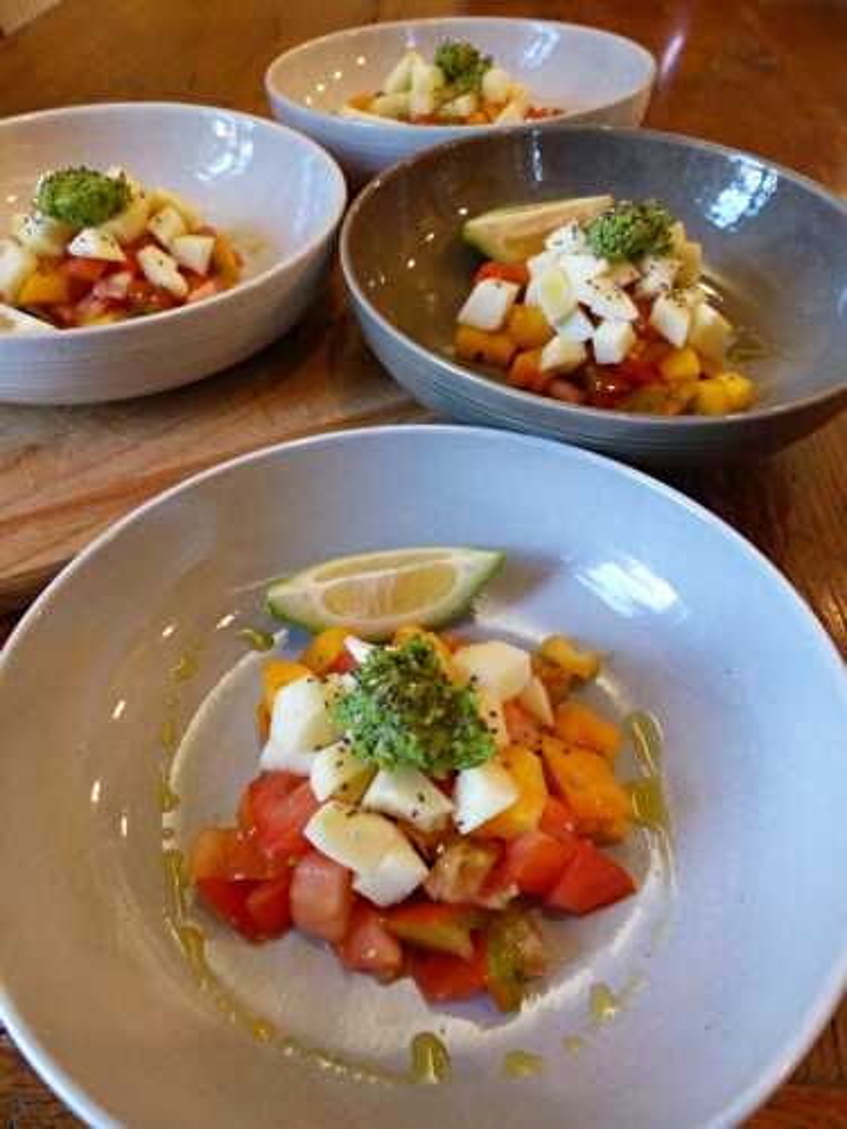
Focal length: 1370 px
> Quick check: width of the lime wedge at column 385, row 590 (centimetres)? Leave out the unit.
2.2
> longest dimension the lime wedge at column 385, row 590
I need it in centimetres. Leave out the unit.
6.5
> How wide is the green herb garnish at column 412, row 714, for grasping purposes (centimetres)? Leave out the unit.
3.6
